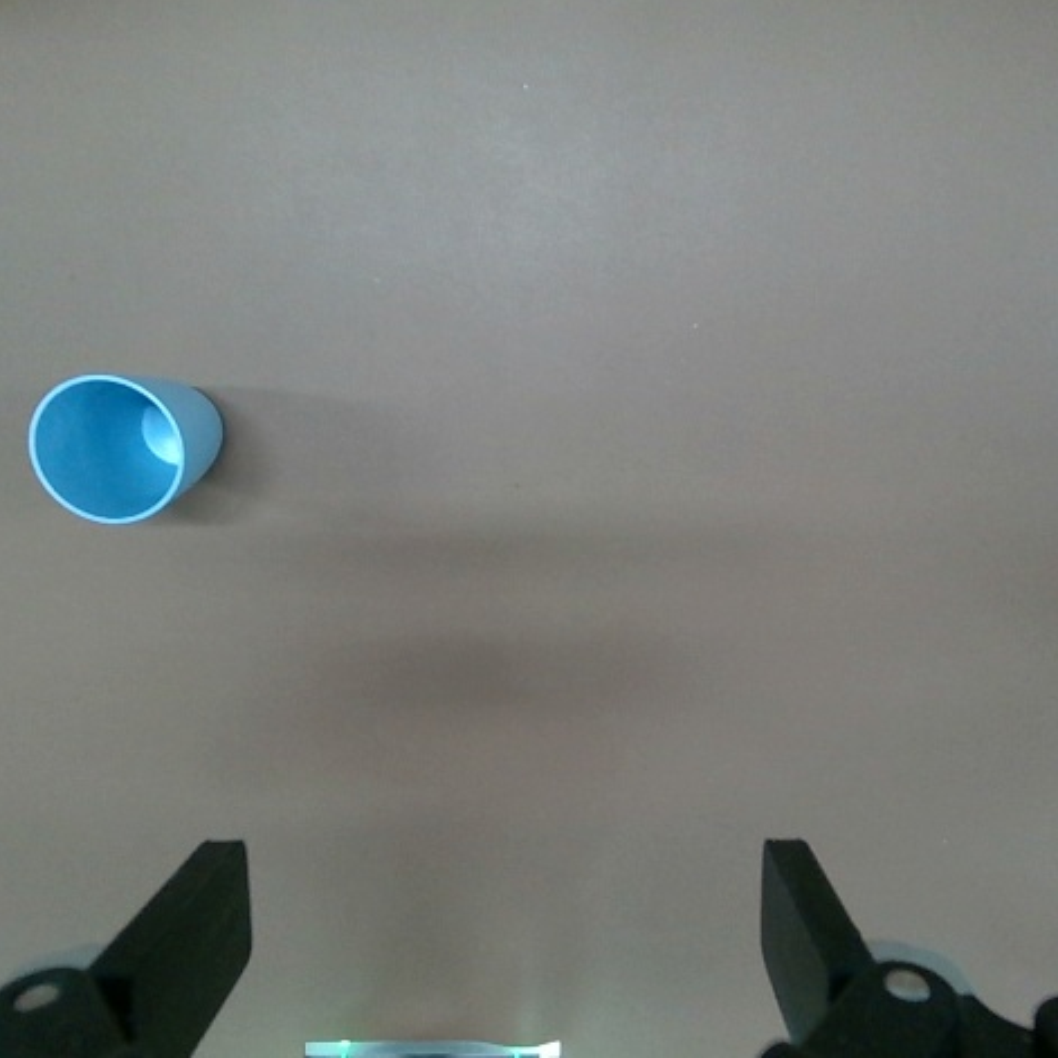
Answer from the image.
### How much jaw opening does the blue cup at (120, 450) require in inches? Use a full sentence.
To grasp the blue cup at (120, 450), the gripper must open about 4 inches.

